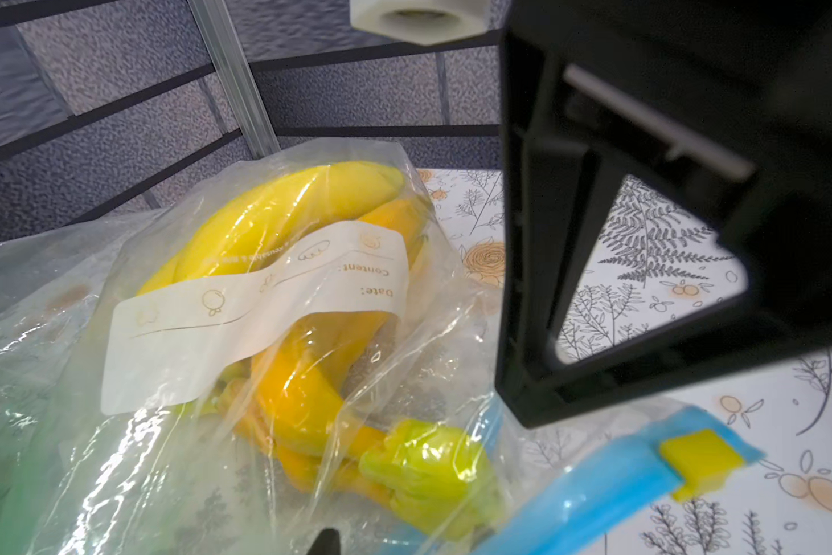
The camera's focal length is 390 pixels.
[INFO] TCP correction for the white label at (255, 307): Left: 6.0 cm, then up: 2.3 cm.
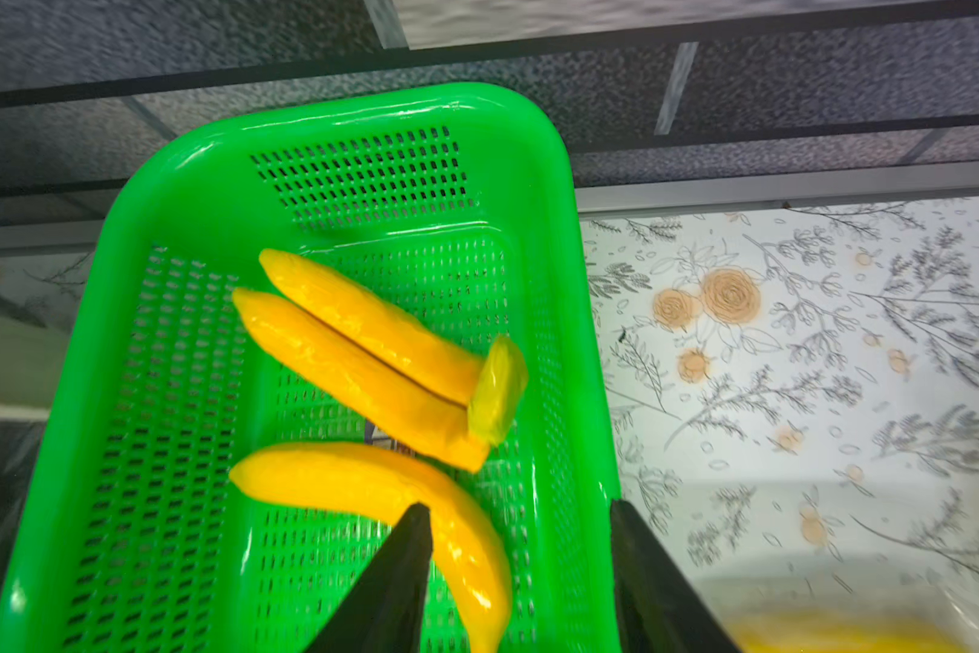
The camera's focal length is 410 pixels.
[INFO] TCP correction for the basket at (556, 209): Right: 2.0 cm, then up: 3.2 cm.
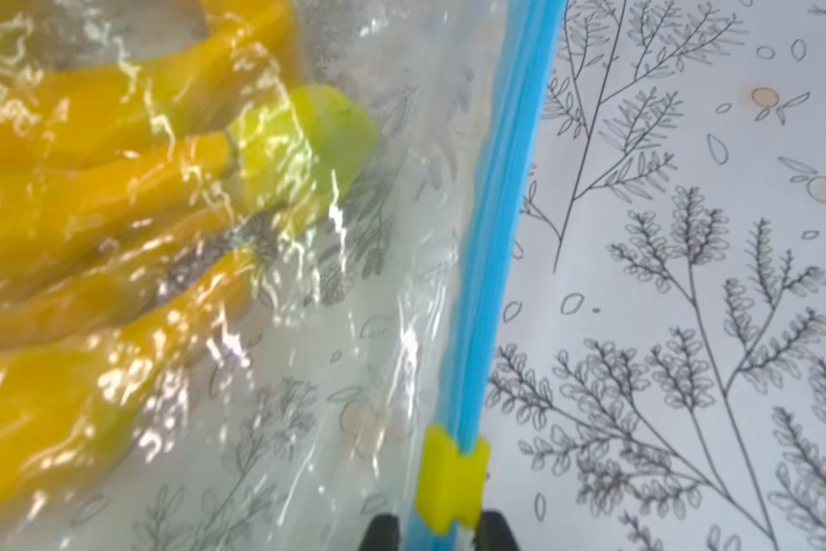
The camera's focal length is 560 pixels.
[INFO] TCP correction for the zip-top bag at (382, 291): Left: 1.2 cm, then up: 0.8 cm.
